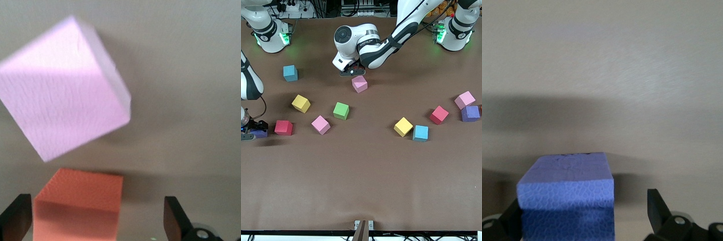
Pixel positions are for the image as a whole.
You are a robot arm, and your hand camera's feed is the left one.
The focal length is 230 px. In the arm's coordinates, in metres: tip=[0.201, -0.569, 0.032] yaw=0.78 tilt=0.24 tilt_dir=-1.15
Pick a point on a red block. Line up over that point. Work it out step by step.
Red block: at (79, 212)
Spot straight below the gripper: (98, 207)
Gap right in the image ~ -0.010 m
Gap up in the image ~ 0.008 m, after correcting for the viewing angle (in raw pixels, the point is below the landing spot)
Image right, in the arm's axes = (cos(yaw), sin(yaw)) = (cos(0.78), sin(0.78)) = (0.711, 0.703)
Image up, in the arm's axes = (-sin(yaw), cos(yaw)) = (-0.703, 0.711)
Move = gap right * image right + gap up * image up = -0.010 * (0.711, 0.703) + 0.008 * (-0.703, 0.711) = (-0.013, -0.001) m
Target = tip + move = (0.201, -0.569) + (-0.013, -0.001) = (0.188, -0.570) m
Distance to move = sqrt((-0.013)**2 + (-0.001)**2) = 0.013 m
Lined up already (within 0.02 m)? 0.013 < 0.02, so yes
